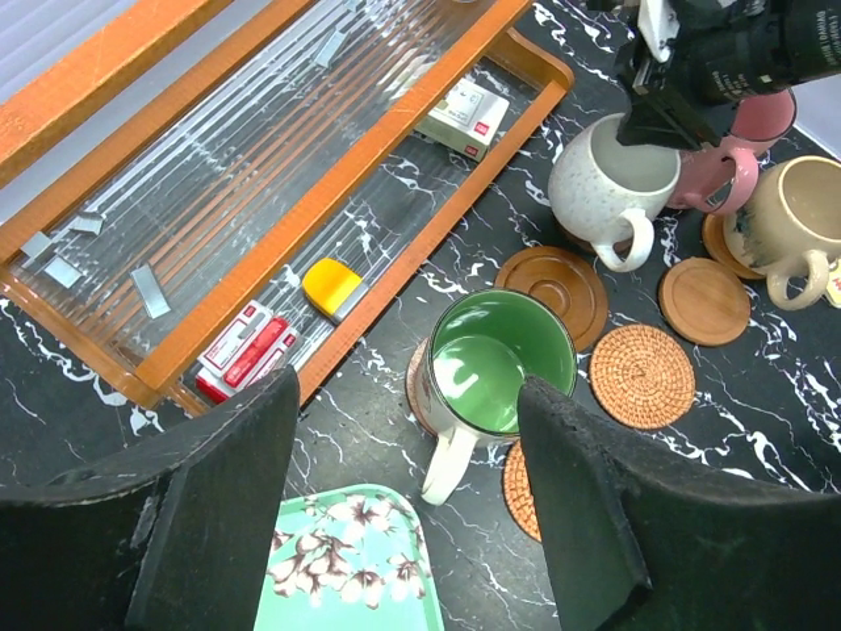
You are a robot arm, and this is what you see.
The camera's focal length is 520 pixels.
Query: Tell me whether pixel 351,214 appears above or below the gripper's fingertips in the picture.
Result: above
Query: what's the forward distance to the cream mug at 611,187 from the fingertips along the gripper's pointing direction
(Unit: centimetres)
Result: 24.8 cm
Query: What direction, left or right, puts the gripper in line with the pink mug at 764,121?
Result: right
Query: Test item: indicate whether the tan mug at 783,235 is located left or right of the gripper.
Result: right
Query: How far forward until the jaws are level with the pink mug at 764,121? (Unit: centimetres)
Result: 32.1 cm
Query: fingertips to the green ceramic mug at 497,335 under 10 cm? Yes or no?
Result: no
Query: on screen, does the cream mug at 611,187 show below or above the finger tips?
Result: above
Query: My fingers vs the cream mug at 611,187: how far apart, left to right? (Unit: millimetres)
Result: 153 mm right
